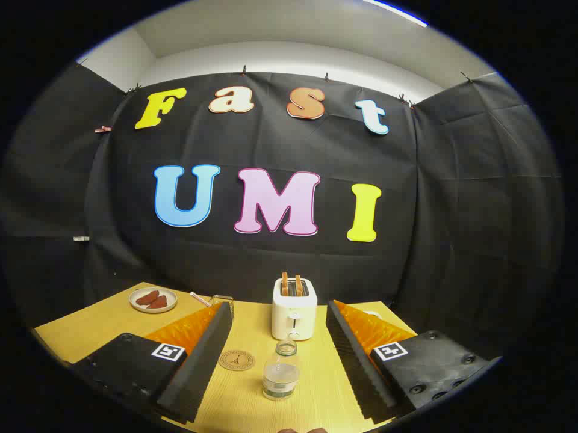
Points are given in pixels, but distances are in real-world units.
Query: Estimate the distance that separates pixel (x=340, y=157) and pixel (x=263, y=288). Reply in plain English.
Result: The direct distance between pixel (x=340, y=157) and pixel (x=263, y=288) works out to 761 millimeters.
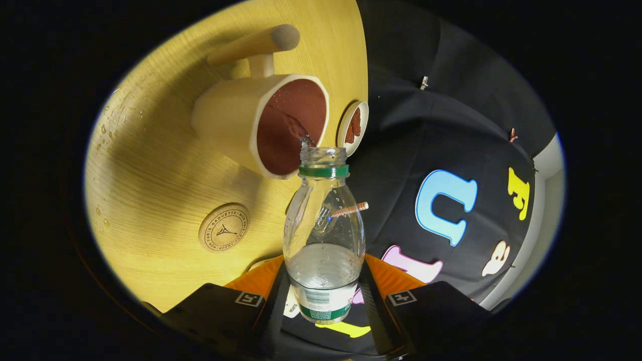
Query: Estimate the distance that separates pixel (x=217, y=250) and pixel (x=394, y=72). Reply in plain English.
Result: The direct distance between pixel (x=217, y=250) and pixel (x=394, y=72) works out to 1079 millimeters.
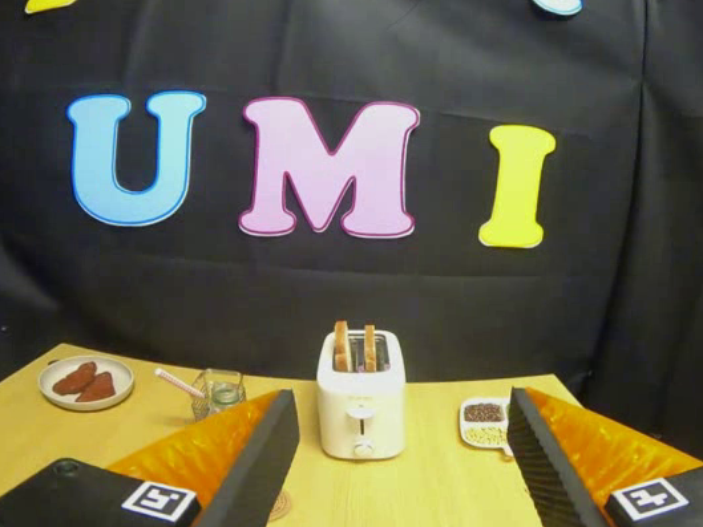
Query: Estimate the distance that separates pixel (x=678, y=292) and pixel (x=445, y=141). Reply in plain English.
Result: The direct distance between pixel (x=678, y=292) and pixel (x=445, y=141) works out to 707 millimeters.
